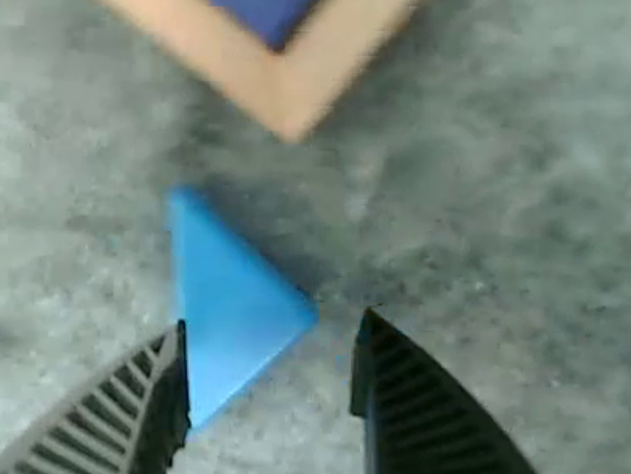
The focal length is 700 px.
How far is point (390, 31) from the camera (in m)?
0.120
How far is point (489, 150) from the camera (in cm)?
12.3
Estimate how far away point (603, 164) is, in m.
0.122
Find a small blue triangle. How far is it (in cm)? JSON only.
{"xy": [229, 311], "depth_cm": 12.7}
